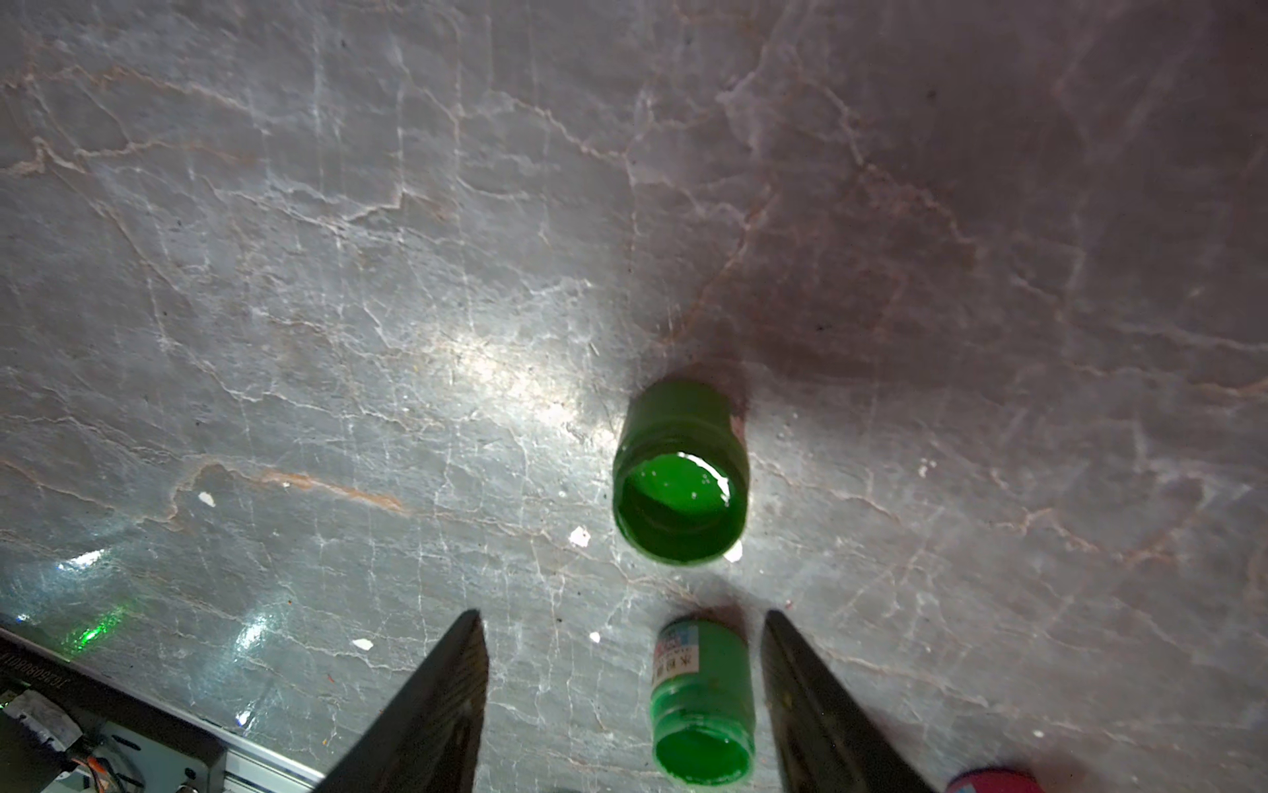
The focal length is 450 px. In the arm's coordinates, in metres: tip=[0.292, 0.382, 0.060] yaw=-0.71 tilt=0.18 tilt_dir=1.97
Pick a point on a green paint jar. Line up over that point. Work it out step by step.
Green paint jar: at (680, 466)
Where the gripper would land: (653, 503)
Offset right in the picture ≈ 0.009 m
Offset up in the picture ≈ 0.030 m
Picture right, in the arm's axes = (cos(yaw), sin(yaw)) = (cos(-0.71), sin(-0.71)) = (0.758, -0.652)
Picture up, in the arm's axes = (-sin(yaw), cos(yaw)) = (0.652, 0.758)
Move = offset right × picture right + offset up × picture up = 0.009 × (0.758, -0.652) + 0.030 × (0.652, 0.758) = (0.026, 0.017) m
Target = tip + move = (0.292, 0.382) + (0.026, 0.017) = (0.318, 0.399) m
Distance to move = √(0.026² + 0.017²) = 0.031 m
Lined up to begin with (within 0.02 m)? 0.031 ≥ 0.02, so no
